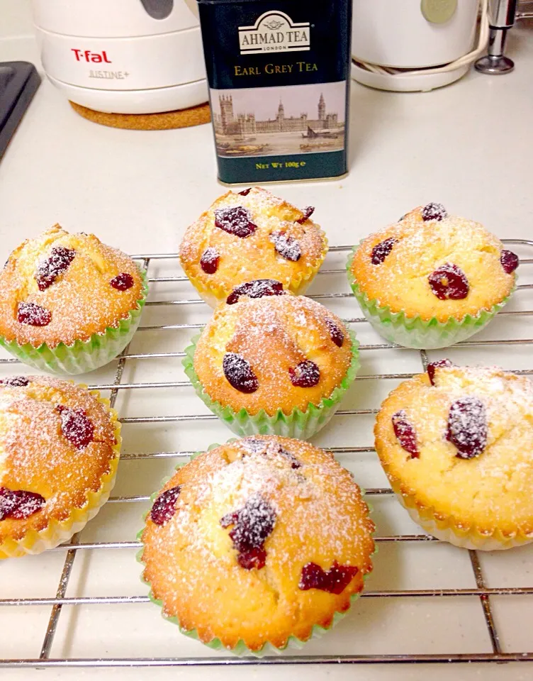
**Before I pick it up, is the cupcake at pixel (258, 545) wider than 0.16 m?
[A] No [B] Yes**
[A] No

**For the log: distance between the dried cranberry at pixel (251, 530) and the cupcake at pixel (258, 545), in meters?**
0.005 m

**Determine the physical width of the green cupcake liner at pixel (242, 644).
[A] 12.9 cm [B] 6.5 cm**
[B] 6.5 cm

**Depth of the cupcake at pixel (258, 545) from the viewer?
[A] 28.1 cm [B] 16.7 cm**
[A] 28.1 cm

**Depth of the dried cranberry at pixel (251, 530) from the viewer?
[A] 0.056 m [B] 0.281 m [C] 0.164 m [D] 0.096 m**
[B] 0.281 m

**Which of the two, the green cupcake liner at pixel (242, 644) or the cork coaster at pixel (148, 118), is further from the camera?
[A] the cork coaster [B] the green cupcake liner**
[A] the cork coaster

